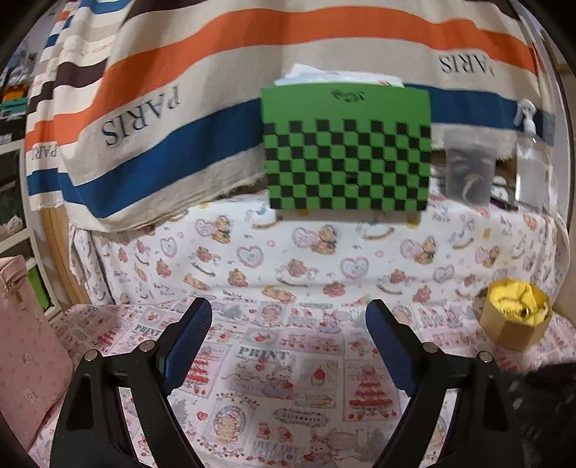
### In this picture, how far from the camera is point (396, 216) in inches? Number only.
9.1

### depth check: point (374, 379) beyond point (445, 262)? (yes/no)
no

### So how far away from us is point (415, 201) in this picture in inches? Number only.
7.9

### Say the depth of point (279, 239). Answer in inches. Number only.
10.5

### Now determine: point (111, 300) or point (379, 161), which is farther from the camera?
point (111, 300)

### How far does point (396, 216) sit from point (445, 262) in inches? Number only.
4.0

